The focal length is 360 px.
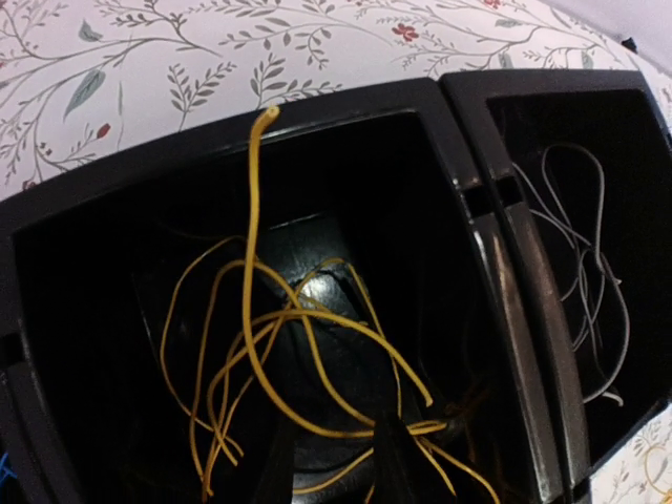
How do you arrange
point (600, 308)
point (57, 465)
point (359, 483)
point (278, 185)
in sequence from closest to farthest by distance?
1. point (57, 465)
2. point (278, 185)
3. point (359, 483)
4. point (600, 308)

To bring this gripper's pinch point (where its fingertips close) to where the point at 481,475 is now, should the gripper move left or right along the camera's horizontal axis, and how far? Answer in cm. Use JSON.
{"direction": "right", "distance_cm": 5.0}

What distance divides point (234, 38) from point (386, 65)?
8.2cm

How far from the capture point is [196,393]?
126 millimetres

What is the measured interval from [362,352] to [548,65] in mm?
227

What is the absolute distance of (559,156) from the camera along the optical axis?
162 mm

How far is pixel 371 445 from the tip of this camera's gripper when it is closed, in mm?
57

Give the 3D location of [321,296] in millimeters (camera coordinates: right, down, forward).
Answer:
(-4, 20, 144)

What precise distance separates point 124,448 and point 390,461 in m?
0.072

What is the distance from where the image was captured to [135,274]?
0.427 ft

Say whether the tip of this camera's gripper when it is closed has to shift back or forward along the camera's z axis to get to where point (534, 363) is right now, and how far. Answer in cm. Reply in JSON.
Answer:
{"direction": "back", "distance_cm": 2.0}

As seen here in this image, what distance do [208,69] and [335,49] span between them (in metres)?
0.067

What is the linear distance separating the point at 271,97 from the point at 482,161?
115 mm

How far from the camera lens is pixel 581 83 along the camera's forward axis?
0.307 ft

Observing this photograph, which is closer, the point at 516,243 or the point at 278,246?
the point at 516,243

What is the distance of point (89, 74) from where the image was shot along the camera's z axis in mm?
146

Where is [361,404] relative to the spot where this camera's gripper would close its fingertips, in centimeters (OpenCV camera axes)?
(1.2, 1.4, 4.6)

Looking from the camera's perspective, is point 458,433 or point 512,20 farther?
point 512,20

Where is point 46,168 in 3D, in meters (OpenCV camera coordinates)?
(-0.141, -0.039, 0.135)

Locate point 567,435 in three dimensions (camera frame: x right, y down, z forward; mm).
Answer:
(61, 49, 70)

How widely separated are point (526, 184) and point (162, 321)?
18.4 cm

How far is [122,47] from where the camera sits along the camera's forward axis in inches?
5.95

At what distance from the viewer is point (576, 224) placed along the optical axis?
16.4 cm

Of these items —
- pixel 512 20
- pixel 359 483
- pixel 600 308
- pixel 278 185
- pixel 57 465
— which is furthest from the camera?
pixel 512 20

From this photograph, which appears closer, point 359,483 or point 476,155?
point 476,155

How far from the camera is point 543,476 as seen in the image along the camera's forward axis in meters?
0.069

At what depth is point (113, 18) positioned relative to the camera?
153 millimetres
